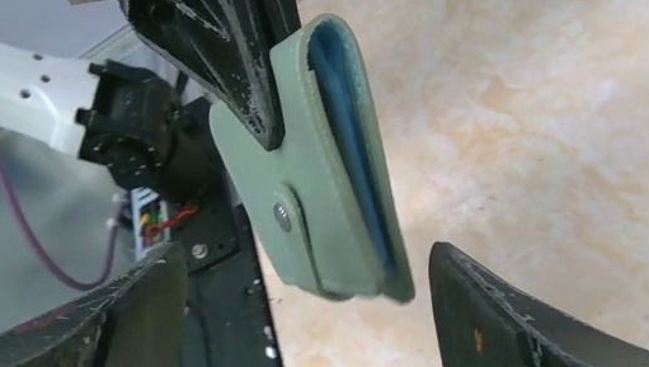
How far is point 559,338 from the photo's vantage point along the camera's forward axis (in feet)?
0.278

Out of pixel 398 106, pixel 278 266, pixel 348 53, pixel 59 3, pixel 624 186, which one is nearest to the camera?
pixel 348 53

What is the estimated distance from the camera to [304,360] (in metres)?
0.428

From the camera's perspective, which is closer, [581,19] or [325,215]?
[325,215]

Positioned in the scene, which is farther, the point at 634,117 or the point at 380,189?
the point at 634,117

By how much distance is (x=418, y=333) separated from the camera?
0.397 metres

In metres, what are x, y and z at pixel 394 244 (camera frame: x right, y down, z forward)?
(0.019, 0.017, 0.153)

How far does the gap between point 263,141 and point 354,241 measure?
4.7 cm

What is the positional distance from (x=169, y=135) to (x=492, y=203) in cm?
27.5

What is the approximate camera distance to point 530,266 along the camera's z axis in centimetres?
38.1

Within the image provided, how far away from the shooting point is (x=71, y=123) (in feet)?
1.369

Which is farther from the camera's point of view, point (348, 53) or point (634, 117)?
point (634, 117)

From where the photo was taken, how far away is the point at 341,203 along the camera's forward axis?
0.152m

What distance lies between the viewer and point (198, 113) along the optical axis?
1.899 feet

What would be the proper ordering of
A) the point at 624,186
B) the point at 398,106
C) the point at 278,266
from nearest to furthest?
the point at 278,266 → the point at 624,186 → the point at 398,106

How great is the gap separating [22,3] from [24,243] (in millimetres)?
297

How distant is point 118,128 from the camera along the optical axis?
42.9 centimetres

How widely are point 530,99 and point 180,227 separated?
337 mm

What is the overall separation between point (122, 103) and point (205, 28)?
0.929ft

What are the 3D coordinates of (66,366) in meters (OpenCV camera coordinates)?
(-0.036, 0.026, 0.076)

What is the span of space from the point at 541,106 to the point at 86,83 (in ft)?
1.171

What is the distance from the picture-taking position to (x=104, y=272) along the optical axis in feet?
1.826

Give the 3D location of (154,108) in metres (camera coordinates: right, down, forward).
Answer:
(-0.141, -0.062, 0.453)
